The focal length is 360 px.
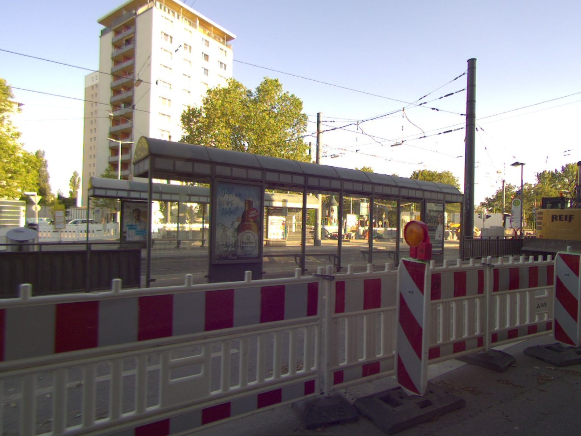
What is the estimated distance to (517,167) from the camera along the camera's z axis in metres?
17.7

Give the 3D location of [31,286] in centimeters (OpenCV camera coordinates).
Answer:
(-443, 113, 627)

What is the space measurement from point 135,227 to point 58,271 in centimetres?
1109

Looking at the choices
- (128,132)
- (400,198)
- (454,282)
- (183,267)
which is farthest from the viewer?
(128,132)

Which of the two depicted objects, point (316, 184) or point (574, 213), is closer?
point (316, 184)

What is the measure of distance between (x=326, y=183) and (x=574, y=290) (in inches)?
261

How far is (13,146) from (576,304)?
150ft

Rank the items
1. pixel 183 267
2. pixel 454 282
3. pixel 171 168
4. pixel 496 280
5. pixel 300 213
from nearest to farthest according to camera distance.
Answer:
pixel 454 282 < pixel 496 280 < pixel 171 168 < pixel 300 213 < pixel 183 267

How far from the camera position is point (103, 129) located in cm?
7146

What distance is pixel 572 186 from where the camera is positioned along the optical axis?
52.0 ft

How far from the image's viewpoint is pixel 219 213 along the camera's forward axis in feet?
27.0

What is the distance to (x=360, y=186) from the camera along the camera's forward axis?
10815 mm

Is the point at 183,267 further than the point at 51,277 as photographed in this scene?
Yes

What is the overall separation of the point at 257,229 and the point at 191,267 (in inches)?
162

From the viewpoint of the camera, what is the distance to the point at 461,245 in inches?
560

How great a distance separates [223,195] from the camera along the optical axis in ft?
27.1

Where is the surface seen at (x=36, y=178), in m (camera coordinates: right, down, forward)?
(-43.14, -6.34, 62.38)

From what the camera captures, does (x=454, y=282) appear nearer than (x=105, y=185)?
Yes

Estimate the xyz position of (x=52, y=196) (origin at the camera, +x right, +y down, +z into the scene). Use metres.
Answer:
(-47.08, -4.21, 72.61)

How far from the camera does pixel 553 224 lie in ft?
50.7

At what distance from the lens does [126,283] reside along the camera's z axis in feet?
23.4

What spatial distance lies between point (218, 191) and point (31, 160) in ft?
130

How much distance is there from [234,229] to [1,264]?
13.7ft
